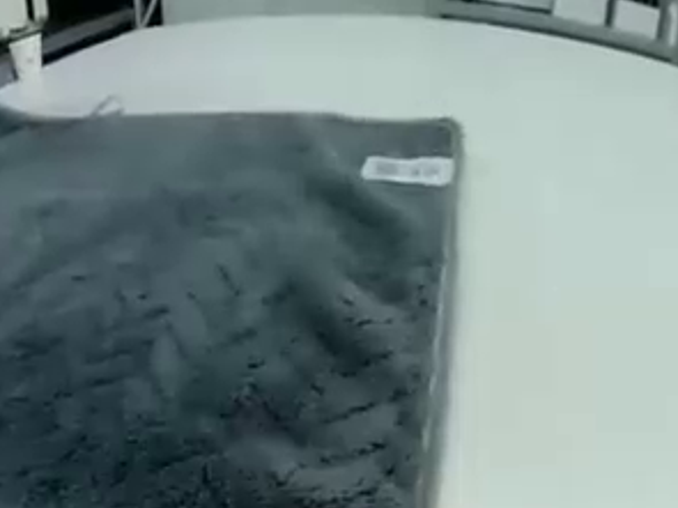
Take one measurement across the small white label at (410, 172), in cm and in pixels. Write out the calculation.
Real size ~ 5.5 cm
Edges: (359, 172), (453, 172)
Size in the image = 453 - 359 = 94 px
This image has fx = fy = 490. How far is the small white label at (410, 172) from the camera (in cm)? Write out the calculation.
Distance = focal length * real size / size in the image = 490 * 5.5 / 94 = 28.7 cm
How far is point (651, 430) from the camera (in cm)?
14.9
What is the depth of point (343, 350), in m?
0.167
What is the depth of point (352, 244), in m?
0.218
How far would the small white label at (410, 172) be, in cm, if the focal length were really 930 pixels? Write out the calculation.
Distance = focal length * real size / size in the image = 930 * 5.5 / 94 = 54.4 cm
